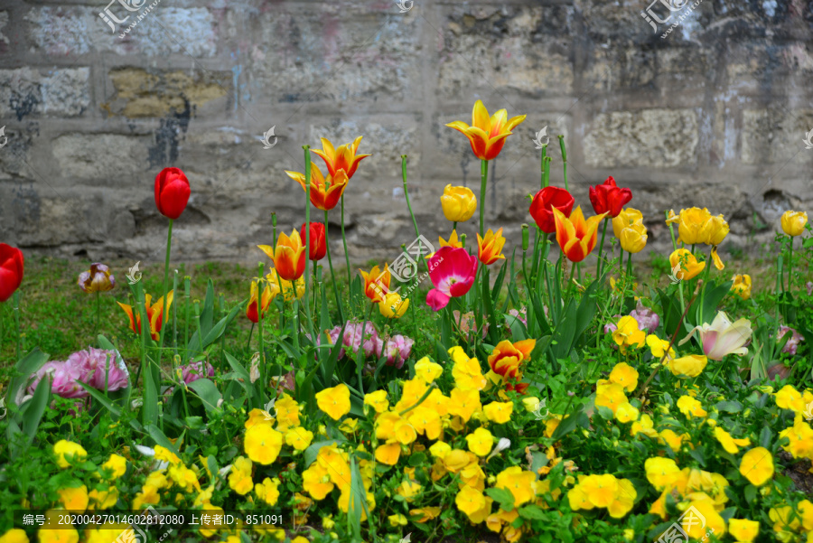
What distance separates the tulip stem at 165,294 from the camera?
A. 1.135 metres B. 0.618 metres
A.
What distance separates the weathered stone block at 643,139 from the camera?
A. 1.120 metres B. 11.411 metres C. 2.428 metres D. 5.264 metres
C.
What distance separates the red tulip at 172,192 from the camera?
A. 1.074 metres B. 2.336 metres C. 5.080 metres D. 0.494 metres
A.
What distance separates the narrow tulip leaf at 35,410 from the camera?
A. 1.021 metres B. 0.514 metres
A.
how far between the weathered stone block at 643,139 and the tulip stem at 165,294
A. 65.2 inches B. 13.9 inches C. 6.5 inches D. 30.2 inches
A.
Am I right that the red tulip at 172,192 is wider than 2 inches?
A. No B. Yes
A.
